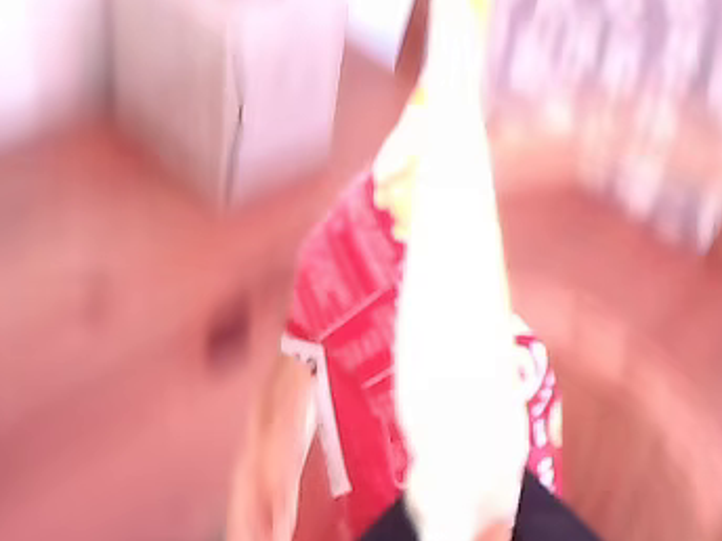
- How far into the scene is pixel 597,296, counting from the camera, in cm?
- I'd estimate 58.5 cm.
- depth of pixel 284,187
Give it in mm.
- 619 mm from the camera.
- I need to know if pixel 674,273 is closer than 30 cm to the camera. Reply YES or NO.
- NO
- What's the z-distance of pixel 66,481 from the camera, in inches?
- Roughly 17.4 in from the viewpoint.
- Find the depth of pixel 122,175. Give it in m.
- That's 0.605 m.
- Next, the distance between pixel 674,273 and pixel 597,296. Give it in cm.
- Around 6.6 cm, point to point.
